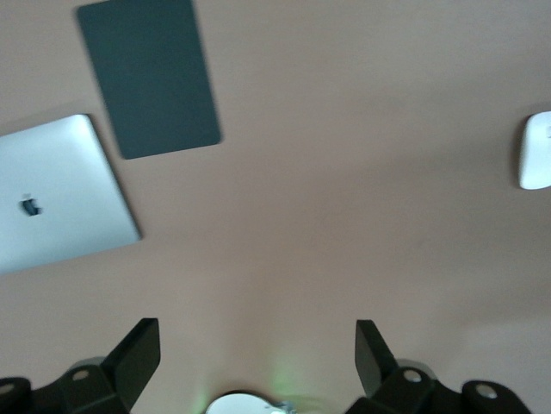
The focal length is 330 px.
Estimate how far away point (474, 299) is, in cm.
58.3
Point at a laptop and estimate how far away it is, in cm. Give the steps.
Location: (64, 209)
Edge pixels: (39, 126), (71, 258)
Size in pixels = sqrt((71 - 39)^2 + (258 - 126)^2) = 136 px
Actual size ≈ 22.0 cm
Distance = focal length * actual size / size in pixels = 330 * 22.0 / 136 = 53.4 cm
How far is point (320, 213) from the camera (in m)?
0.534
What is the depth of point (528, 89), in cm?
46.3
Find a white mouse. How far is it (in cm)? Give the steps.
Location: (535, 172)
Edge pixels: (535, 115), (535, 188)
Size in pixels = 188 - 115 = 73 px
Actual size ≈ 10.8 cm
Distance = focal length * actual size / size in pixels = 330 * 10.8 / 73 = 48.8 cm
